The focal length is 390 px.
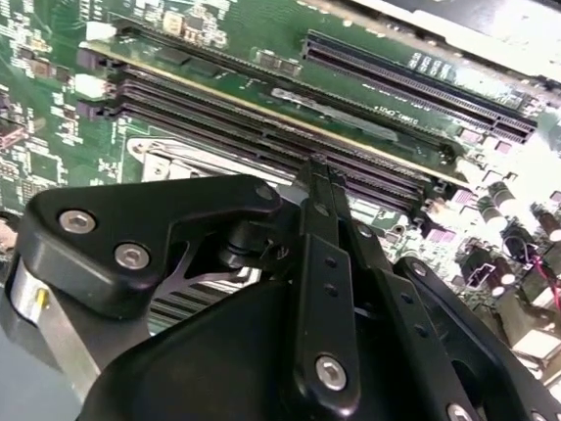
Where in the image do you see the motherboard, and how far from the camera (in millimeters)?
(526, 160), 154 millimeters

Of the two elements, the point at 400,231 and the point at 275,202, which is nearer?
the point at 275,202

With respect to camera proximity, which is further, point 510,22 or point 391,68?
point 391,68

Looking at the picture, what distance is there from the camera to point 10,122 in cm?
18.0

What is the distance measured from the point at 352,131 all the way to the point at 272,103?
0.029 m

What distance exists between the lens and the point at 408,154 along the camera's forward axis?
13.2 cm

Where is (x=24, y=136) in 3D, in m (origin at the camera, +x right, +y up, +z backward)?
(-0.120, 0.035, -0.184)

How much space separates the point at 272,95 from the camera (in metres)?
0.134

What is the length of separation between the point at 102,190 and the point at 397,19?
0.228 feet

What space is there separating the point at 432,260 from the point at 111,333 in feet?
0.517

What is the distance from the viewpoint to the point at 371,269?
99 mm

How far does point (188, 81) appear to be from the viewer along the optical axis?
124mm

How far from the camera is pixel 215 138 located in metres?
0.165

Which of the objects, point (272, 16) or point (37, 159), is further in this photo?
point (37, 159)

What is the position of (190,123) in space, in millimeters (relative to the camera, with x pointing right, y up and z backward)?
(-38, 36, -164)

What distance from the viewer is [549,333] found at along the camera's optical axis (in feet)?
0.543

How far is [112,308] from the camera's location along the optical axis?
0.070 metres

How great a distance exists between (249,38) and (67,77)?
0.264 feet
